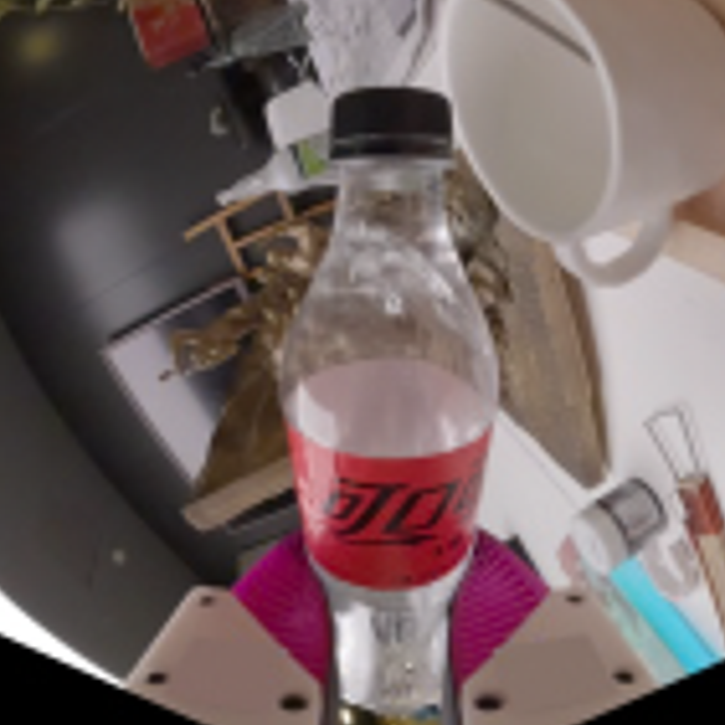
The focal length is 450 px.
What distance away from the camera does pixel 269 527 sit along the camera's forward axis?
9.935 feet

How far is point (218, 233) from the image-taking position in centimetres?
213.5

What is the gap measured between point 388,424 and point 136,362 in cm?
248.7

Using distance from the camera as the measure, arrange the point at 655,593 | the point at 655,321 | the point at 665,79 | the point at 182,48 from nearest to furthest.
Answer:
the point at 665,79
the point at 655,321
the point at 655,593
the point at 182,48

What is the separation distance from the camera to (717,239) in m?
0.125

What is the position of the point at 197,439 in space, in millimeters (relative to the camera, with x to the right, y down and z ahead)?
(-979, 457, 2517)

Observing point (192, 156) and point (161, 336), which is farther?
point (161, 336)

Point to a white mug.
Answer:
(599, 100)

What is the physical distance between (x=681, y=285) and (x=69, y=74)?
8.681 feet

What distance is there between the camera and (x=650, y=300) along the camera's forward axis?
207mm

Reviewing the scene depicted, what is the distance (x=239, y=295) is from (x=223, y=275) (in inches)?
5.76

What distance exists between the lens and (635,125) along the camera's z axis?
76mm

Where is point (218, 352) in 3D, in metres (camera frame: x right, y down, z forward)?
(-0.179, -0.012, 0.538)

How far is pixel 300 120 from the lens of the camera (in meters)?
1.291

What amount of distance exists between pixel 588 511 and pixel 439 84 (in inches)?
14.26

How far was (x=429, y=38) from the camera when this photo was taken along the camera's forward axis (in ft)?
0.951

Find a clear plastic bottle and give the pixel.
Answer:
[393,372]

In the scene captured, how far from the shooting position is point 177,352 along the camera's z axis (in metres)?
0.531

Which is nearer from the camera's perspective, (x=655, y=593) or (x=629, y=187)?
(x=629, y=187)
